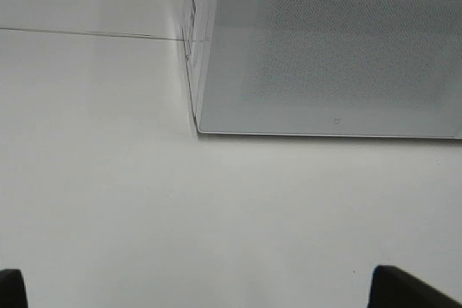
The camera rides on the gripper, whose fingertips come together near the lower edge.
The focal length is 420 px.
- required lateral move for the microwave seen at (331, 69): right
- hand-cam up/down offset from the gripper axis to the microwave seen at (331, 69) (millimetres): up 29
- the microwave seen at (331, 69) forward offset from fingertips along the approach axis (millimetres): 371
